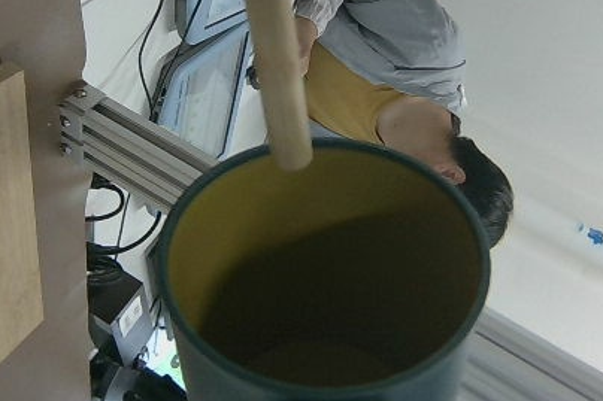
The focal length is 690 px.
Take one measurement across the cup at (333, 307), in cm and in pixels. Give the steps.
True size ≈ 6.7 cm
Edge pixels: (166, 307), (481, 307)
Size in the image = 481 − 166 = 315 px
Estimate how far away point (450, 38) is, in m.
1.382
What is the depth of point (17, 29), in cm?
46.6
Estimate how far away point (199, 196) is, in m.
0.171
